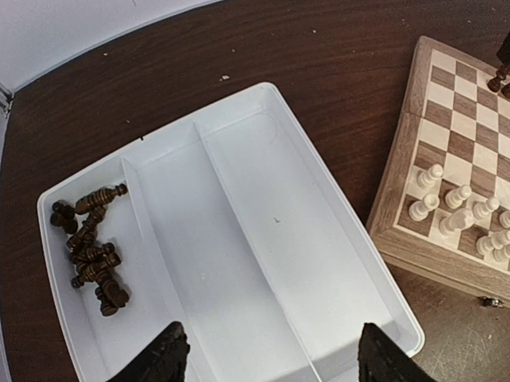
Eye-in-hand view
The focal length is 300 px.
nearer to end effector the square wooden chessboard near [486, 138] vs the white tray near [237, 234]:
The white tray.
